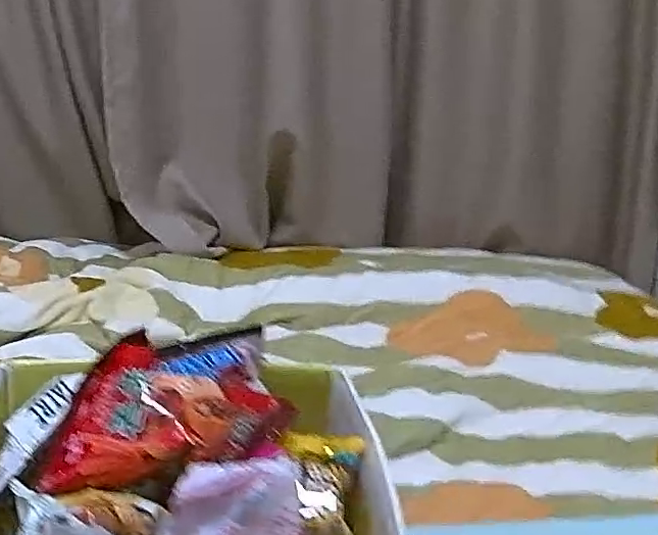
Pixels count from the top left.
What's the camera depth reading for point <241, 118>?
1.49 meters
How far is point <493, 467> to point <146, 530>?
0.69 meters
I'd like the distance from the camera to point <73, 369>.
0.51 meters
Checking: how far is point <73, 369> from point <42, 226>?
1.18 meters
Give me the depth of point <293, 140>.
1.49 meters
